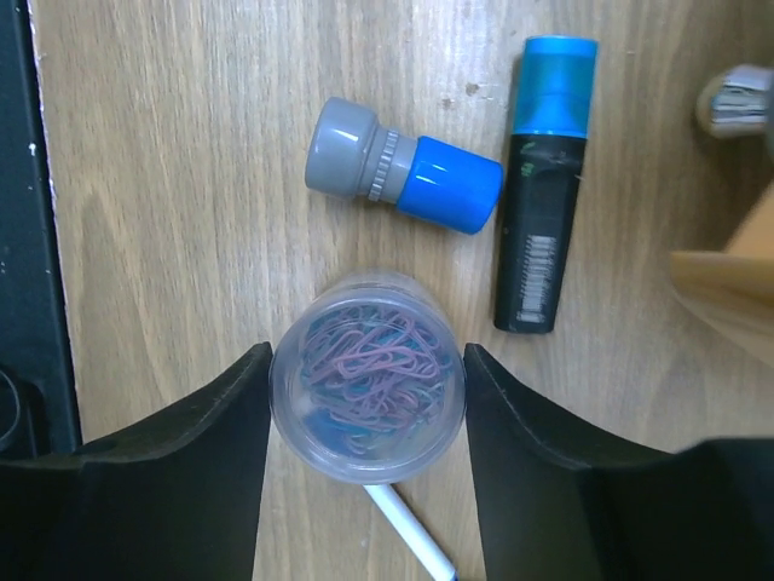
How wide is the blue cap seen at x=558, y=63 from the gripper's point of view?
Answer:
2.5 cm.
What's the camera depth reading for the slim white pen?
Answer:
19.9 cm.
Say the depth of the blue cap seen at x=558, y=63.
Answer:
15.9 cm.
